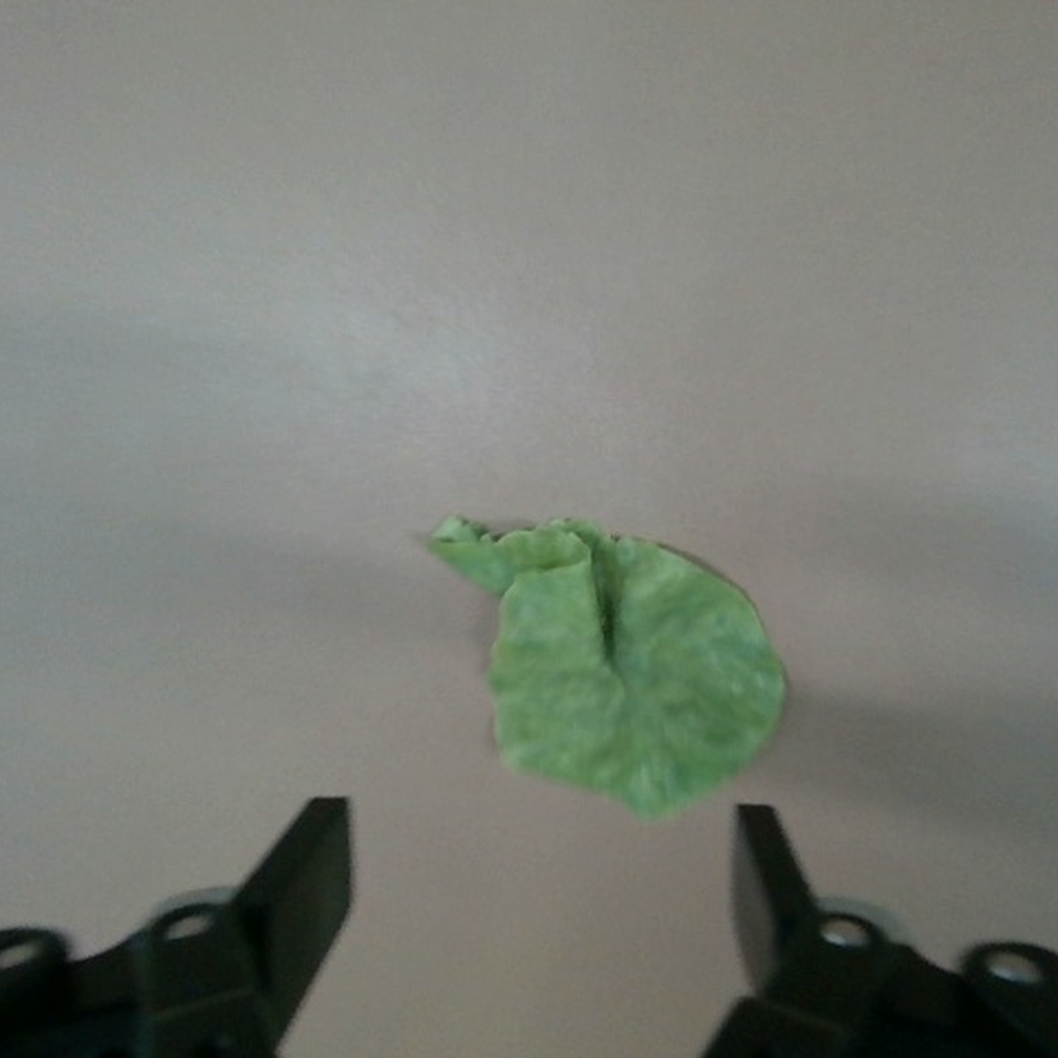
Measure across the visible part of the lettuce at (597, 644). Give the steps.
Real span ~ 10.2 cm
Opposite edges: (549, 776), (636, 538)
Span in pixels = sqrt((636 - 549)**2 + (776 - 538)**2) = 253 px
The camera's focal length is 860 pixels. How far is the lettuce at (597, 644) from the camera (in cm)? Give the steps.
Depth = focal length * real span / span in pixels = 860 * 10.2 / 253 = 34.7 cm
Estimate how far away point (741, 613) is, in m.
0.322
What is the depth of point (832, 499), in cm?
31.8
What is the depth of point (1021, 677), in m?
0.316
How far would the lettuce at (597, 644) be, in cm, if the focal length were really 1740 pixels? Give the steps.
Depth = focal length * real span / span in pixels = 1740 * 10.2 / 253 = 70.2 cm
